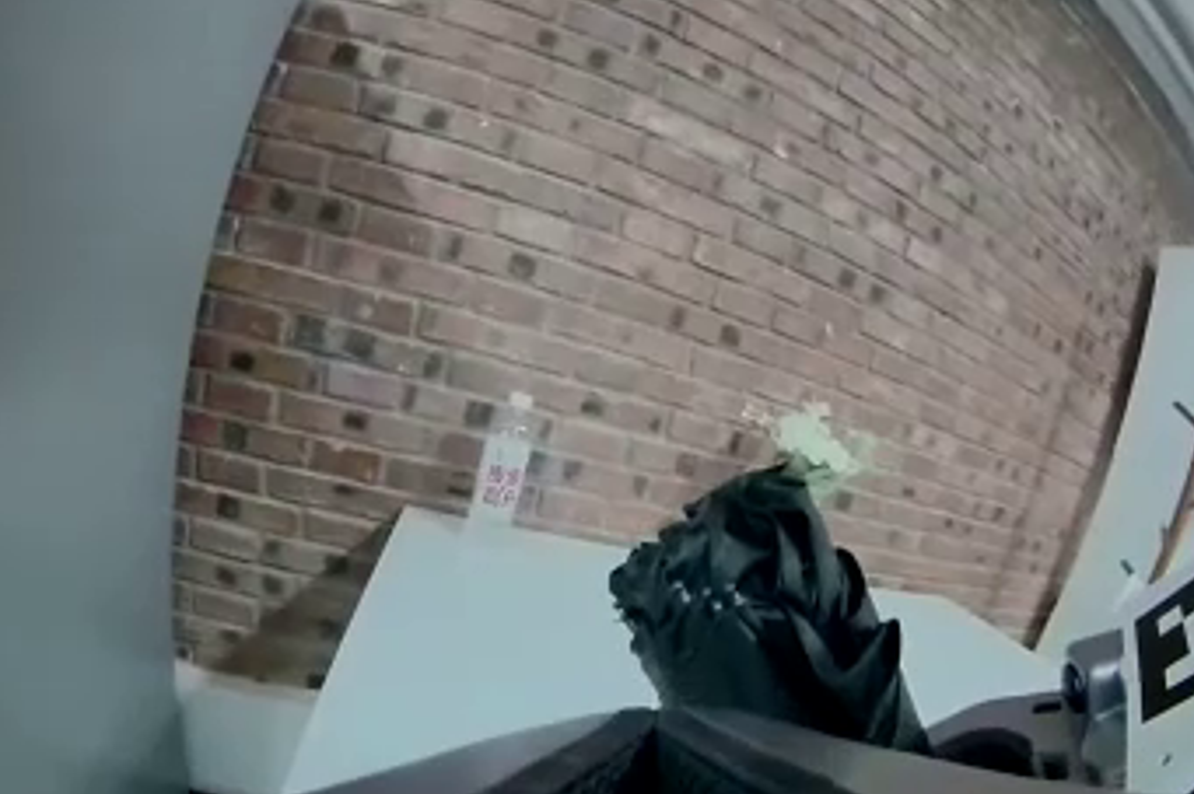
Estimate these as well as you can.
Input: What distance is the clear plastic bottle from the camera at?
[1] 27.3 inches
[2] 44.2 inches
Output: 1
